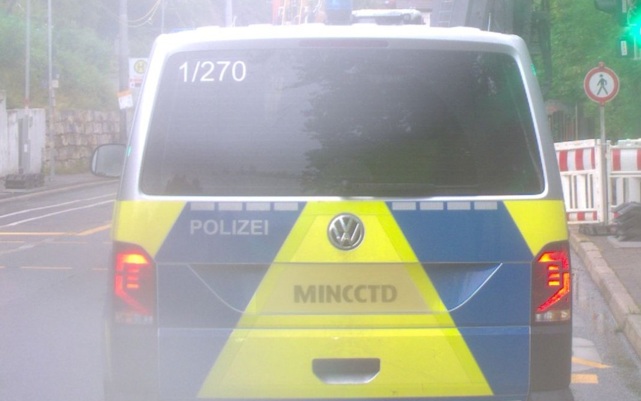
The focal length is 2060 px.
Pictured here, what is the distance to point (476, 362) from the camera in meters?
7.61

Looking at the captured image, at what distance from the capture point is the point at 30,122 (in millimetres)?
48565

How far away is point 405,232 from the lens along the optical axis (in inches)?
298

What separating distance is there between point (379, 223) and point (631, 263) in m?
12.4

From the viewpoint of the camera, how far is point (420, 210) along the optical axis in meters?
7.57

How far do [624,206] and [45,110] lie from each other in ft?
94.4

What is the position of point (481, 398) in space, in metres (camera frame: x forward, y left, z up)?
(7.62, -0.59, -0.73)

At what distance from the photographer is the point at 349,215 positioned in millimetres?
7564

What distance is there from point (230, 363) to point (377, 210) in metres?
0.78

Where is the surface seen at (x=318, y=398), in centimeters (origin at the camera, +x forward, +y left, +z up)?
(757, 1, -72)

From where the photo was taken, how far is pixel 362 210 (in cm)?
754

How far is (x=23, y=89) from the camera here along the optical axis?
4775cm

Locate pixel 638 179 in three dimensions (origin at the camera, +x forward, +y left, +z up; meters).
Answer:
(23.74, -3.68, 0.24)

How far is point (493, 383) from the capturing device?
7624 millimetres

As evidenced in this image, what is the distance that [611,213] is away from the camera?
24021mm
